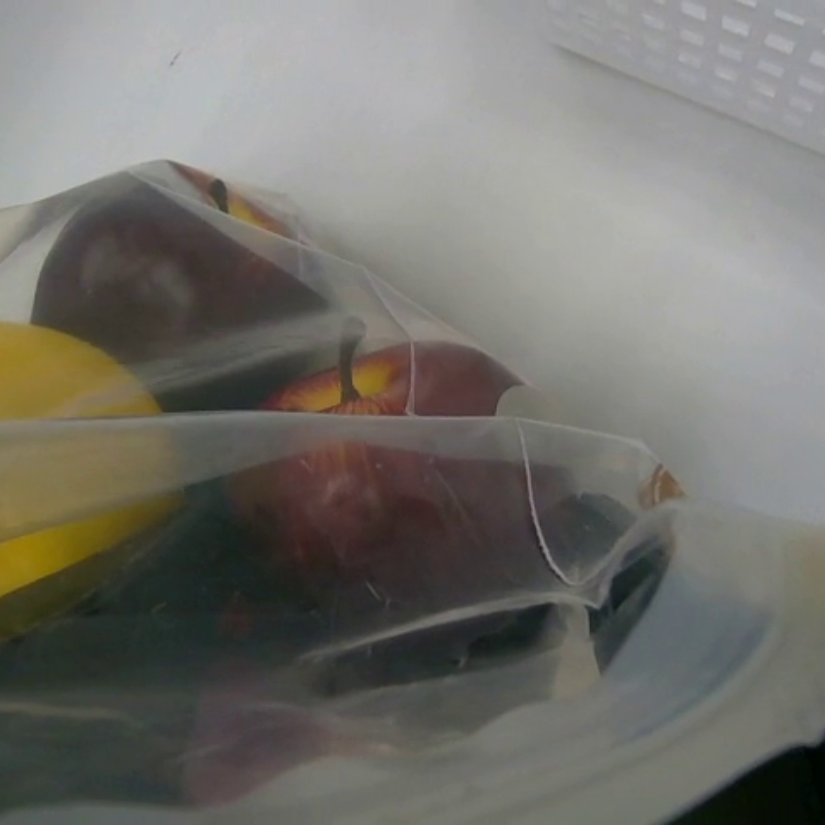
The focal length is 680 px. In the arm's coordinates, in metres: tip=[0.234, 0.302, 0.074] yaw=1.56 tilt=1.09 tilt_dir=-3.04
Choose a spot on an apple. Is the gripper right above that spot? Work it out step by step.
Apple: at (143, 313)
Where the gripper would land: (448, 524)
Offset right in the picture ≈ -0.072 m
Offset up in the picture ≈ 0.052 m
Picture right, in the arm's axes = (cos(yaw), sin(yaw)) = (cos(1.56), sin(1.56)) = (0.011, 1.000)
Picture up, in the arm's axes = (-sin(yaw), cos(yaw)) = (-1.000, 0.011)
Move = offset right × picture right + offset up × picture up = -0.072 × (0.011, 1.000) + 0.052 × (-1.000, 0.011) = (-0.053, -0.071) m
New position = tip + move = (0.234, 0.302) + (-0.053, -0.071) = (0.181, 0.231) m
Distance to move = √((-0.053)² + (-0.071)²) = 0.089 m
Lined up (within 0.02 m)? 0.089 ≥ 0.02, so no
